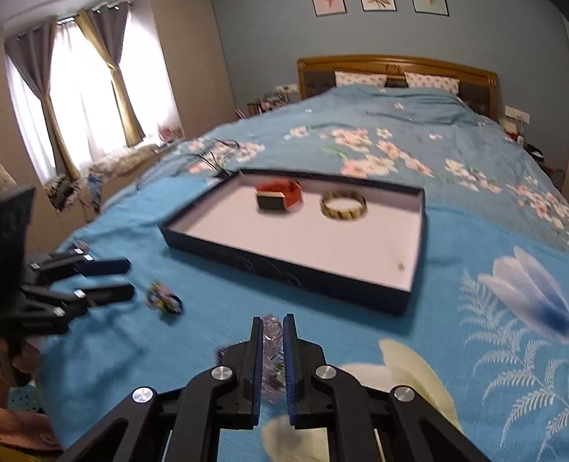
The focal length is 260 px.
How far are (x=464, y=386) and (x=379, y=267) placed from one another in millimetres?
139

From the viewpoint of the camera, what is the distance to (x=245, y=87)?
8.530 ft

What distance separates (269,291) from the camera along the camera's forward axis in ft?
0.757

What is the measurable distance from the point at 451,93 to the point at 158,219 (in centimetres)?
201.4

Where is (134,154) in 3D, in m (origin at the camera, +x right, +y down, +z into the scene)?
(-1.328, -0.733, 1.952)

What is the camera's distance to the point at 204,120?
2504 millimetres

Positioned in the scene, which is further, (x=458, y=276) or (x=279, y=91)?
(x=279, y=91)

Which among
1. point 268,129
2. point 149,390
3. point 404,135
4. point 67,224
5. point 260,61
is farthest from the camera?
point 260,61

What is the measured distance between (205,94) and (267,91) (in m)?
0.667

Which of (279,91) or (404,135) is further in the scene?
(279,91)

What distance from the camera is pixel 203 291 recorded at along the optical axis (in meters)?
0.242

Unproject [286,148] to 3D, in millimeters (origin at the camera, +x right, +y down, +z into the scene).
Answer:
(8, -241, 714)

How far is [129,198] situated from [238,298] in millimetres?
438

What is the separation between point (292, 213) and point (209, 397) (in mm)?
287

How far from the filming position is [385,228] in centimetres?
28.5

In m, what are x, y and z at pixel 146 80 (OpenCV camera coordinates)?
(-1.360, -1.602, 2.001)

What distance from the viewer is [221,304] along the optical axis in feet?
0.739

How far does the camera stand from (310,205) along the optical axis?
1.137 feet

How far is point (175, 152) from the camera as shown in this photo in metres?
1.116

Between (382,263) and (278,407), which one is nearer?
(278,407)

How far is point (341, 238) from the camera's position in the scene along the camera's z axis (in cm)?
28.0

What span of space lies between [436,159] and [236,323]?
806 millimetres

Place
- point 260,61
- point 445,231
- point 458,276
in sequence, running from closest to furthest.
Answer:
1. point 458,276
2. point 445,231
3. point 260,61
